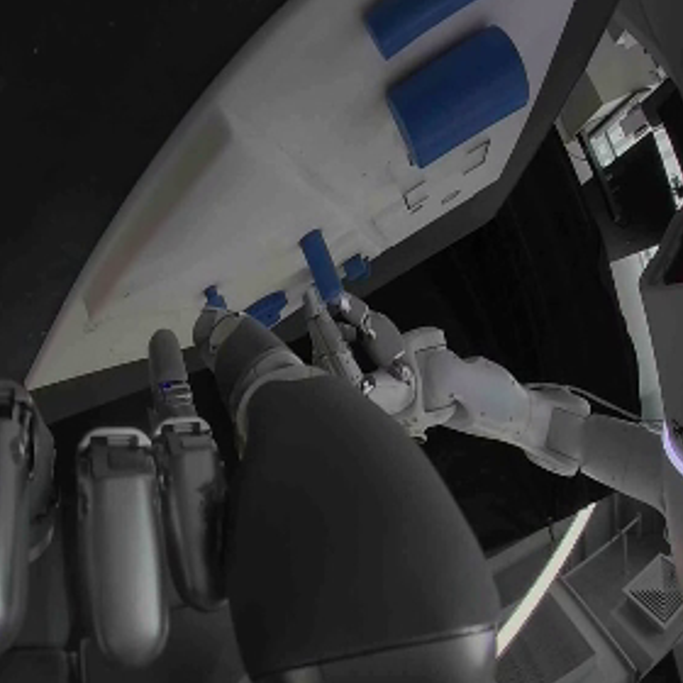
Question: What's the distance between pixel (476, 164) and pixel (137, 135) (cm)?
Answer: Around 22.7 cm.

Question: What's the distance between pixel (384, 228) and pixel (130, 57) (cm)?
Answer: Around 29.4 cm.

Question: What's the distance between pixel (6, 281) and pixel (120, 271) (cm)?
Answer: Around 5.1 cm.

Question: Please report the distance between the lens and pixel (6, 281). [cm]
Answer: Close to 8.5 cm.

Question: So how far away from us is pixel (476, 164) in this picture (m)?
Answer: The camera is 0.234 m from pixel (476, 164).

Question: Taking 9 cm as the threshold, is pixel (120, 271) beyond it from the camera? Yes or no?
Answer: yes

